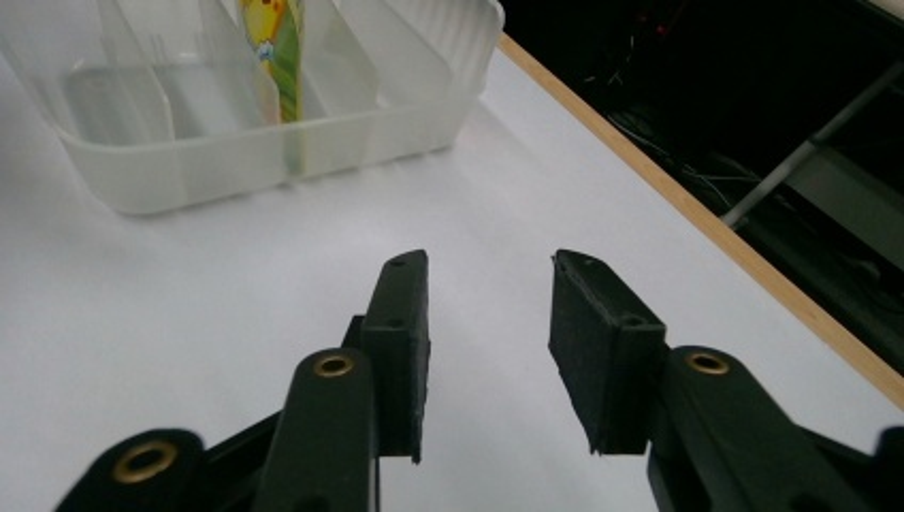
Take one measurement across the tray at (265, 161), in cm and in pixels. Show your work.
Real span ~ 24.1 cm
Edge pixels: (41, 107), (474, 107)
Apparent span = 474 - 41 = 433 px
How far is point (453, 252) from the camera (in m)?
0.270
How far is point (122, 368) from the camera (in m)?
0.181
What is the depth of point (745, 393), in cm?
6.1
